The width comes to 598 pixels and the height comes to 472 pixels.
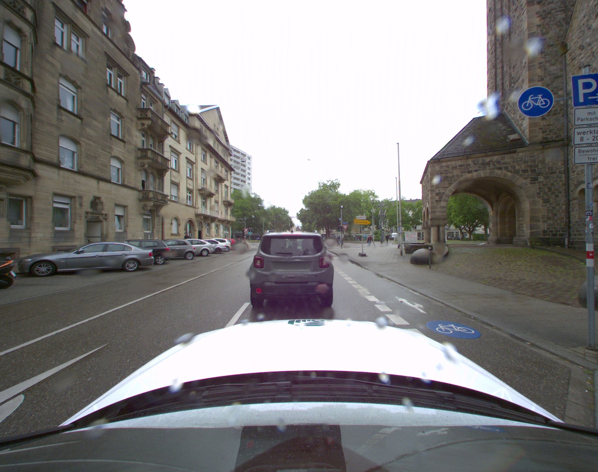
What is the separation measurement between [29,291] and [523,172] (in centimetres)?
2416

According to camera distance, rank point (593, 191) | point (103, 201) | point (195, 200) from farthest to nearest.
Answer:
1. point (195, 200)
2. point (103, 201)
3. point (593, 191)

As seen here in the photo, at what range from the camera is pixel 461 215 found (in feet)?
187

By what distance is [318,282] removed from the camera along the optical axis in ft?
14.6

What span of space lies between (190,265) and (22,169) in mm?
8670

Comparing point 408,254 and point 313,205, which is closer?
point 408,254

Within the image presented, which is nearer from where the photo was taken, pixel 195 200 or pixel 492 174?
pixel 492 174

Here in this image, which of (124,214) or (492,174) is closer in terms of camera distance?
(492,174)

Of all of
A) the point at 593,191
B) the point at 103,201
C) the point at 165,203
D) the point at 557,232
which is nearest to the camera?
the point at 593,191

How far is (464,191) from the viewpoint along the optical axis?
66.8 feet

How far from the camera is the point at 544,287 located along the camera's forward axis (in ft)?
19.7

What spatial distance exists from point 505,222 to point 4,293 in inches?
1103

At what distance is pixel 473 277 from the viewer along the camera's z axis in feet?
25.9

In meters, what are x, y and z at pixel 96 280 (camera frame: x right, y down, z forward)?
(-7.98, 1.75, 8.65)

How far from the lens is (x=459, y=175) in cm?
1552

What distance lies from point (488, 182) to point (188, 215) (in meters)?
31.1

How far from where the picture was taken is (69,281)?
27.4 feet

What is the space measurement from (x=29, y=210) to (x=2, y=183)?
1.87 metres

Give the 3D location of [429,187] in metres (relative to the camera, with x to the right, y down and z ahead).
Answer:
(9.38, -3.41, 16.57)

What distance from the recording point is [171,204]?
24.9 metres

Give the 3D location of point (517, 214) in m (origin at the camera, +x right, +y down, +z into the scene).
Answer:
(14.81, -1.34, 15.44)

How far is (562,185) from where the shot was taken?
13385 mm

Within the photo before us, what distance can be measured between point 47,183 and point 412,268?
65.5ft
